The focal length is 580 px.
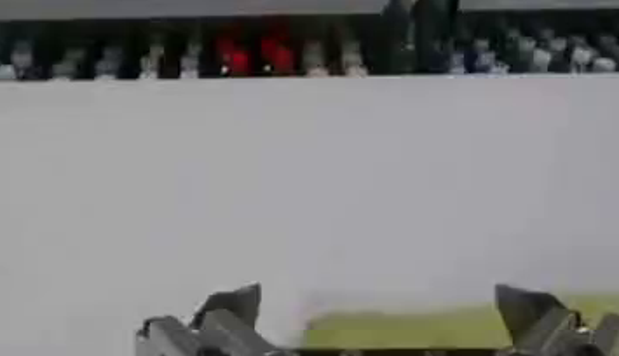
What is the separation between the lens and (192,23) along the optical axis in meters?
1.118

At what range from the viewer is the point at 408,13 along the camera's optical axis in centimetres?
88.3

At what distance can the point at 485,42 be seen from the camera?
1.139 metres

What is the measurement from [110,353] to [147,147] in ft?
0.545

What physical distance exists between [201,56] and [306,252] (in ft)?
2.719

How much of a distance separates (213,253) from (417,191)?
12.4 centimetres

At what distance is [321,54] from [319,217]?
823mm

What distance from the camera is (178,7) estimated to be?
0.909m

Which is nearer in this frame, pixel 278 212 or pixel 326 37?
pixel 278 212

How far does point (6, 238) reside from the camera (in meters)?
0.300

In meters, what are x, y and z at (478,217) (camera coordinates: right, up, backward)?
(0.094, -0.022, -0.316)

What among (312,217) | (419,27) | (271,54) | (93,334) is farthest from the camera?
(271,54)

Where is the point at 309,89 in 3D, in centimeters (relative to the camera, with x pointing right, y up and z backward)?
(0.1, 6.9, -44.9)

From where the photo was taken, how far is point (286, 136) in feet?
1.277

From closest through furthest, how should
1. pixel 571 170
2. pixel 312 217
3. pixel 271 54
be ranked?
1. pixel 312 217
2. pixel 571 170
3. pixel 271 54

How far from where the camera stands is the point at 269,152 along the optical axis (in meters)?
0.372

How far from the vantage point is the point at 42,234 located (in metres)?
0.303

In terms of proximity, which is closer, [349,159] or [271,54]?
[349,159]

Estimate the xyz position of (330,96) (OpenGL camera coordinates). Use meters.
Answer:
(0.017, 0.062, -0.440)

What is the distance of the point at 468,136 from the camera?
1.283ft

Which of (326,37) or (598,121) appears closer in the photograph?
(598,121)

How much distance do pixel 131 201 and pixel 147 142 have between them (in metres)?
0.065

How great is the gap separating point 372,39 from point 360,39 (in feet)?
0.086
